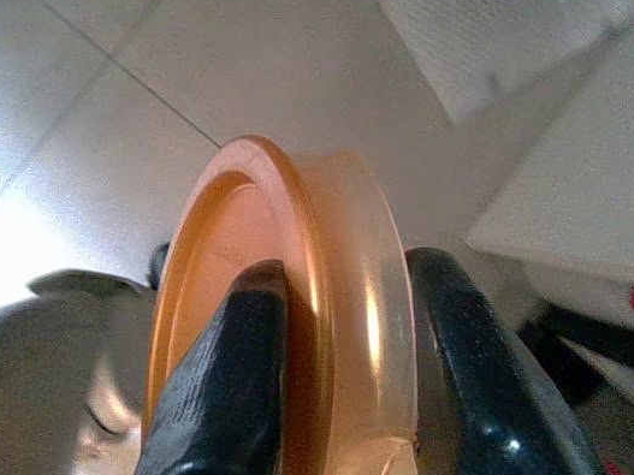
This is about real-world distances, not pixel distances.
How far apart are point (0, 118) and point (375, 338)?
701mm

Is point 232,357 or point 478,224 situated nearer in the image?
point 232,357

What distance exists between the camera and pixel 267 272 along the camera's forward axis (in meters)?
0.087

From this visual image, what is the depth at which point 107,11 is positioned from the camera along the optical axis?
0.609 meters

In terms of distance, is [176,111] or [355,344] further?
[176,111]

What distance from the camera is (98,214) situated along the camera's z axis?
63.6 centimetres

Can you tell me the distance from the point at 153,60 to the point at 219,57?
0.281 ft

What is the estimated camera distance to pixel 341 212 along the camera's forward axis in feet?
0.301

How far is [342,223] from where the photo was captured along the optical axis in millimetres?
90

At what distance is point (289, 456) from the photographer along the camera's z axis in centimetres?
8.0

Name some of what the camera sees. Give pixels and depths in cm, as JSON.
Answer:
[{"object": "orange translucent container", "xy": [302, 307], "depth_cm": 8.2}]

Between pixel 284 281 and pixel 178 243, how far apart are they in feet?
0.364

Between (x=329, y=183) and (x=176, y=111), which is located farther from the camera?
(x=176, y=111)

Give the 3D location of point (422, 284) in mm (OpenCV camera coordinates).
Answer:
(17, 8, 80)

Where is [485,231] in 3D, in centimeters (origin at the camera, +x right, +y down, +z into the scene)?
(21.0, -0.8, 61.5)

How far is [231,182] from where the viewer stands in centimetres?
14.9

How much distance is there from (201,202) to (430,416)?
0.387 feet

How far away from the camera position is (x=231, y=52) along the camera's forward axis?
627mm
